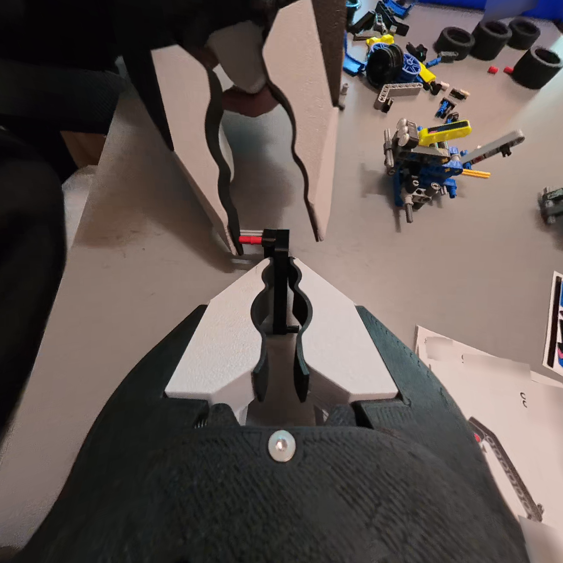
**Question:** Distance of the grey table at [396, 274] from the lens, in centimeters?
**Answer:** 18 cm

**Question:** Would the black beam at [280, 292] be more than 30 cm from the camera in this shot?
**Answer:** No

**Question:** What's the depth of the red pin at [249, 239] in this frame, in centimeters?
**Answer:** 14 cm

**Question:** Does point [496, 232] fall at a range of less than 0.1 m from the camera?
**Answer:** No

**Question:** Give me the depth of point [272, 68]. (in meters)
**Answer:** 0.11 m

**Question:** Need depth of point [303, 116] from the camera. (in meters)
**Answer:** 0.11 m

